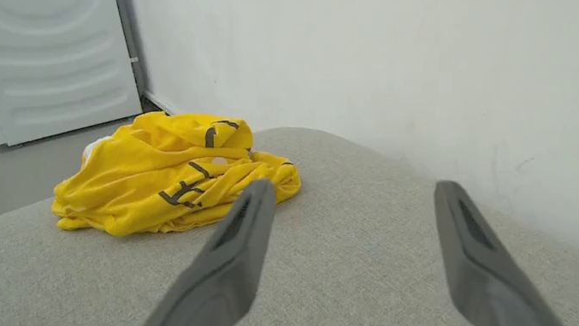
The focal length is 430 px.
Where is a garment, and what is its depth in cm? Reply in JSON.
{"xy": [166, 173], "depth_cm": 35.7}
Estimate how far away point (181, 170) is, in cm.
36.3
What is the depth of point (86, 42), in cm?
138.8
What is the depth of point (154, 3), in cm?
132.6
